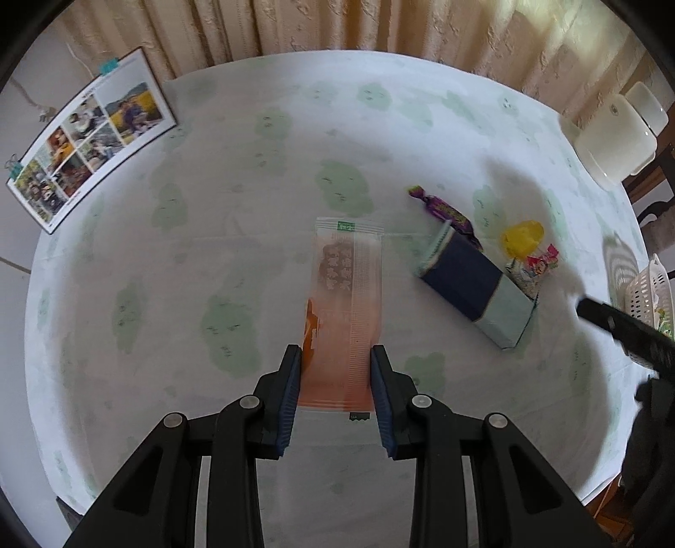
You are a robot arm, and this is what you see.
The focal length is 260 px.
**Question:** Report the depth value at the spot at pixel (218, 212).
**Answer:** The spot at pixel (218, 212) sits 22.4 cm from the camera.

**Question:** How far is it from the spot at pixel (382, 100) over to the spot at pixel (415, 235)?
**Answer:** The actual distance between the spot at pixel (382, 100) and the spot at pixel (415, 235) is close to 19.8 cm.

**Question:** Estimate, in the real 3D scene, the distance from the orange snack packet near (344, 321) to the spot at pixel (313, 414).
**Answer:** The Euclidean distance from the orange snack packet near (344, 321) to the spot at pixel (313, 414) measures 10.1 cm.

